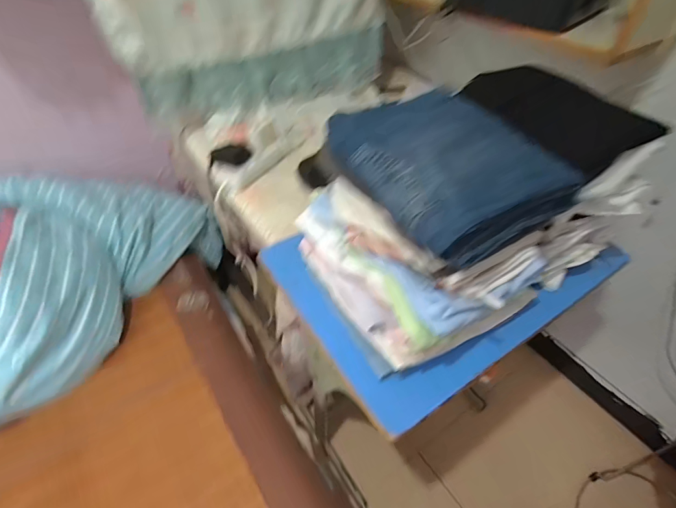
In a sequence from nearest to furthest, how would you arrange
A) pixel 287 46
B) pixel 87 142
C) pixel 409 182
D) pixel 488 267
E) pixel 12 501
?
pixel 409 182, pixel 488 267, pixel 12 501, pixel 287 46, pixel 87 142

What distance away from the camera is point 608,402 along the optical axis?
1309mm

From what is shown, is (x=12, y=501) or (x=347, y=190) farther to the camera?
(x=12, y=501)

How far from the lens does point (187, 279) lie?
113.7cm

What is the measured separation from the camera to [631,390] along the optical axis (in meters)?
1.235

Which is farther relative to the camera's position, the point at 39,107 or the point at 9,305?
the point at 39,107

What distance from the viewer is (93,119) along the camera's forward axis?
1.157 metres

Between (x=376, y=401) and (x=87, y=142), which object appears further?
(x=87, y=142)

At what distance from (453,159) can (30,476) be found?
96.8cm

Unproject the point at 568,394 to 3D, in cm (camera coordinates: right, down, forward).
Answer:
(83.1, 50.6, 140.1)

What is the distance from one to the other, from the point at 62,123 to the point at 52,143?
0.237 feet

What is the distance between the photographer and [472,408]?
1378mm

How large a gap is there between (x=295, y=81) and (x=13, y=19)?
0.686 meters

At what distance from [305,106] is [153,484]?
38.98 inches

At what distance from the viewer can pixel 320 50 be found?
1.032 metres

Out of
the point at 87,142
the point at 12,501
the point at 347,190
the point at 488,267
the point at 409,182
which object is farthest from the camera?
the point at 87,142

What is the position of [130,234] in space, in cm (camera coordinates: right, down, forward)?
(-56.2, -5.2, 105.1)

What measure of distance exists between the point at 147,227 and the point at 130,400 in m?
0.474

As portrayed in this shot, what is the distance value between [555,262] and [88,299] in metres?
0.974

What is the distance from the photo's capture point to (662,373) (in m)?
1.133

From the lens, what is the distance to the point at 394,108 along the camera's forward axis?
0.526m

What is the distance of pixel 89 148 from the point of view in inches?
46.47

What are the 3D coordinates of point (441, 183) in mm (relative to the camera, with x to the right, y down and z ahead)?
(113, -77, 426)
